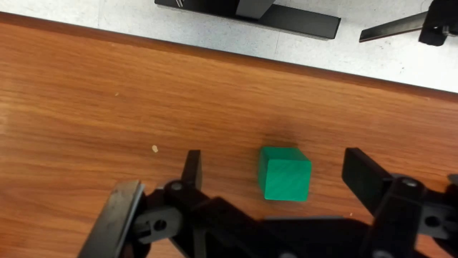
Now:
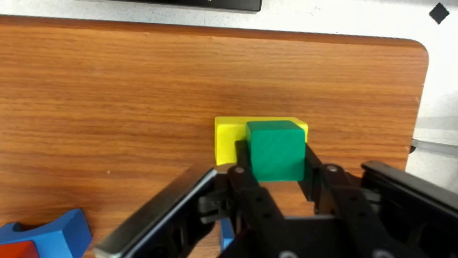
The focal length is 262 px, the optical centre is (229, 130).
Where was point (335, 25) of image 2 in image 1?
[402, 61]
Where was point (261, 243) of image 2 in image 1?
on the gripper
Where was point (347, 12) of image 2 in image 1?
[415, 50]
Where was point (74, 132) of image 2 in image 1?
[319, 174]
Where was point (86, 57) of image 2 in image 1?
[353, 111]
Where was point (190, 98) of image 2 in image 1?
[426, 156]
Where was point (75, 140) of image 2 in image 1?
[317, 182]
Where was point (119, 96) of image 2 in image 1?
[368, 148]
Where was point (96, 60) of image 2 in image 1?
[360, 115]
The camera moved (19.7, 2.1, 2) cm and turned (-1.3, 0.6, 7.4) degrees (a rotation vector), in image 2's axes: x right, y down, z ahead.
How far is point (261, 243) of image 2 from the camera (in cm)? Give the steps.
In image 1: it moves with the camera, so can't triangulate
Depth by eye ≈ 7.6 cm
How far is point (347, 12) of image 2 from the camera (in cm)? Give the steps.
In image 1: (415, 50)
Lens distortion: small
Corrected for the turn = (415, 50) rotated by (1.3, -0.6, -7.4) degrees = (400, 21)
Disparity in x = 400 − 347 = 53 px
Pixels from centre = 400 − 229 = 171 px
Depth = (focal length × move right − pixels from centre × move ahead) / disparity = (262 × 19.7 − 171 × 2) / 53 = (5161.4 − 342) / 53 = 4819.4 / 53 = 90.9 cm
